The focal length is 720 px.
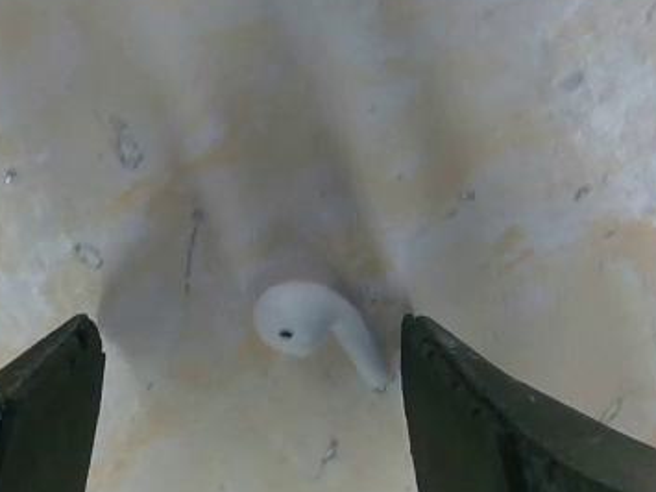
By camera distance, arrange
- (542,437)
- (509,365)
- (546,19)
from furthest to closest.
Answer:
1. (509,365)
2. (546,19)
3. (542,437)

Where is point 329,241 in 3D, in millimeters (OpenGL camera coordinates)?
(0, 1, -147)

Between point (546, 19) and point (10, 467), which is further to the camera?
point (546, 19)

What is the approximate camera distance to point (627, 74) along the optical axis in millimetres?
139

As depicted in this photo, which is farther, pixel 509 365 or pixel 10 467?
pixel 509 365

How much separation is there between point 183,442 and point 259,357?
2.8 centimetres

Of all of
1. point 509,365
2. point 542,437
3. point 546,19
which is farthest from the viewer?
point 509,365

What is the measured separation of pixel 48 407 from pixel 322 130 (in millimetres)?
71

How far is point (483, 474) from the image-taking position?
0.317 ft

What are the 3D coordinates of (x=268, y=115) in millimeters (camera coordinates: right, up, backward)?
(-12, 25, -140)

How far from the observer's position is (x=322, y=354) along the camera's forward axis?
15.5 centimetres

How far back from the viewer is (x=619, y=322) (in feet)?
0.504

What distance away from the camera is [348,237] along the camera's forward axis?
0.147 m

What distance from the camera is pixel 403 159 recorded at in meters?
0.143

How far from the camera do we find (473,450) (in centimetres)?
10.1

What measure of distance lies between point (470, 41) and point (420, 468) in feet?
0.258

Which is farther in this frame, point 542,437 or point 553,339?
point 553,339

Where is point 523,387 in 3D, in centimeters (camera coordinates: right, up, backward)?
(2.8, -2.1, -10.9)

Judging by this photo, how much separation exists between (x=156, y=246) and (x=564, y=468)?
0.095 meters

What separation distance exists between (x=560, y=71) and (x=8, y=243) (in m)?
0.115

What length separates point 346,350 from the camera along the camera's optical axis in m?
0.155

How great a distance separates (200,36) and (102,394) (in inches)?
3.18

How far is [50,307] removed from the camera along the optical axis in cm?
15.1
